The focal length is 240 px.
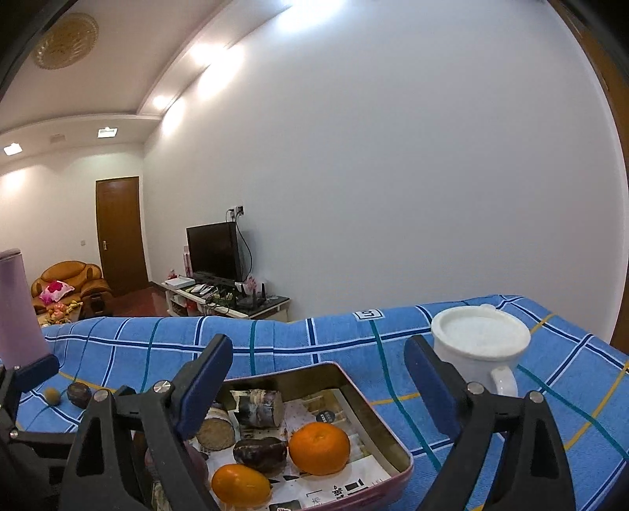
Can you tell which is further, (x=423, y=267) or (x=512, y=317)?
(x=423, y=267)

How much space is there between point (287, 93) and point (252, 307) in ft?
4.734

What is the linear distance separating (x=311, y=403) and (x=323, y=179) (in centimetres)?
125.9

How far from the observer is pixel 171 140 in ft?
8.013

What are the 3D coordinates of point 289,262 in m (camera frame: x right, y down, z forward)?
(-0.183, -0.056, 1.568)

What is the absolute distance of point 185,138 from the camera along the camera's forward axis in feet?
7.184

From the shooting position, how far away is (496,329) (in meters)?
0.176

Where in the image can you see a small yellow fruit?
(52,395)

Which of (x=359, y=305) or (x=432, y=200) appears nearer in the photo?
(x=432, y=200)

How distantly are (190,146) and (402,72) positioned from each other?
2.238m

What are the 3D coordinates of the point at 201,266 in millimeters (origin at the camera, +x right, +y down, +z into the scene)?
(-1051, -39, 2018)

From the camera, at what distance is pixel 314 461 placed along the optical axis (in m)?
0.137

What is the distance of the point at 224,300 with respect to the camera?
155.5 cm

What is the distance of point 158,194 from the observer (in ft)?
9.392

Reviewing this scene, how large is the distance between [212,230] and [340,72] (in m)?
1.485

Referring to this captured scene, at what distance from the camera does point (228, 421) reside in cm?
17.5

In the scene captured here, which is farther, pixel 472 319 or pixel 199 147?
pixel 199 147

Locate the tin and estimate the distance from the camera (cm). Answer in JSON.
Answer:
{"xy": [393, 444], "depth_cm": 13.4}

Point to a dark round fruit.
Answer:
[79,394]

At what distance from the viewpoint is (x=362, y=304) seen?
1316 mm

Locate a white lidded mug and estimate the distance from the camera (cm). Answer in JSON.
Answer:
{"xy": [480, 350], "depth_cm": 14.7}
